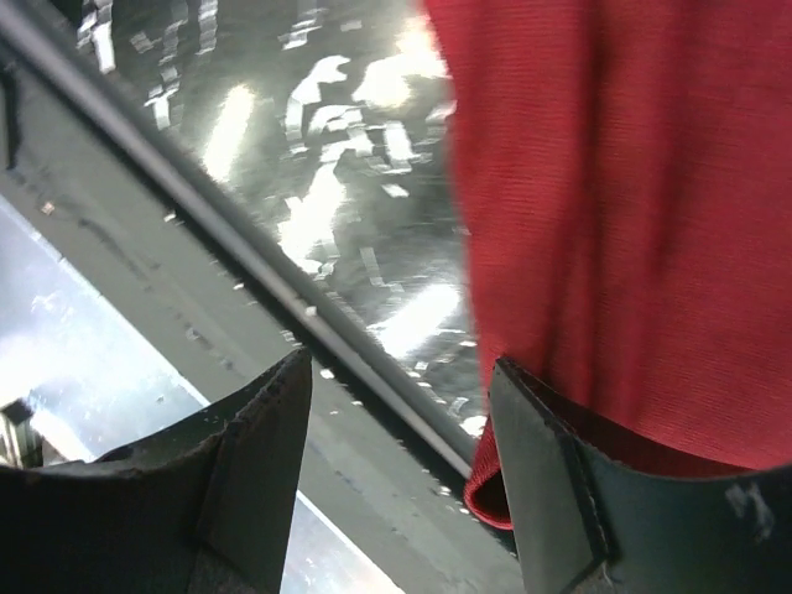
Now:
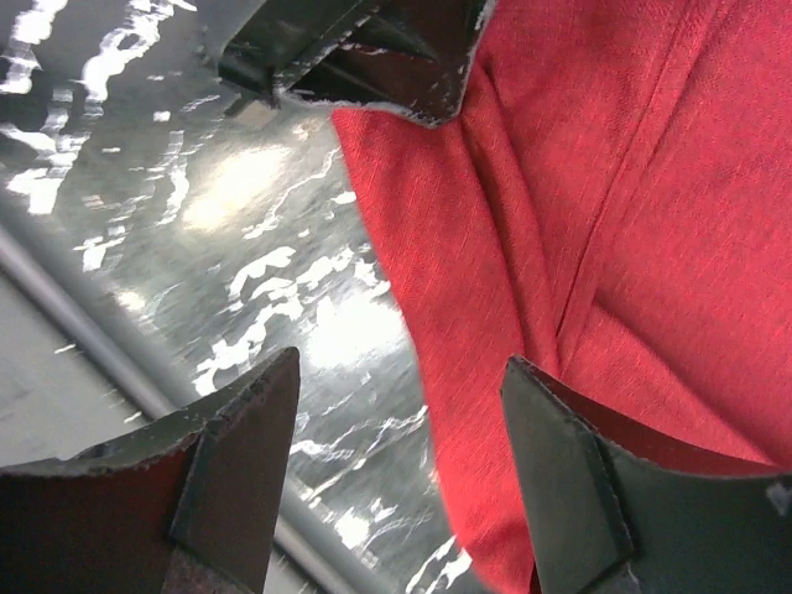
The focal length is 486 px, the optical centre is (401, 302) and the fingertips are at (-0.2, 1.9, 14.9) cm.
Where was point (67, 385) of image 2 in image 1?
[181, 254]
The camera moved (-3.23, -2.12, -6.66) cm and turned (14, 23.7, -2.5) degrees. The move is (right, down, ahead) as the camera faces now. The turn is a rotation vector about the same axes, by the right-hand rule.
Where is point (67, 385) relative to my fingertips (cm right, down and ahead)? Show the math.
In image 1: (181, 254)
Lens distortion: small
Without the rotation = (181, 254) rotated by (-14, -23.7, 2.5) degrees = (-141, 361)
Shift in x = -141 − 67 = -208 px
Pixels from centre = -141 − 401 = -542 px
Depth = (focal length × move right − pixels from centre × move ahead) ÷ shift = (486 × (-3.23) − (-542) × (-6.66)) ÷ (-208) = (-1569.78 − 3609.72) ÷ (-208) = -5179.5 ÷ (-208) = 24.9 cm
Right of the camera ≈ -17.3 cm
Down from the camera ≈ 4.3 cm
From the fingertips = (right, down, depth) − fingertips = (-17.3, 4.3, 24.9) − (-0.2, 1.9, 14.9) = (-17.1, 2.4, 10.0) cm
Would the fingertips close on that exact spot? no
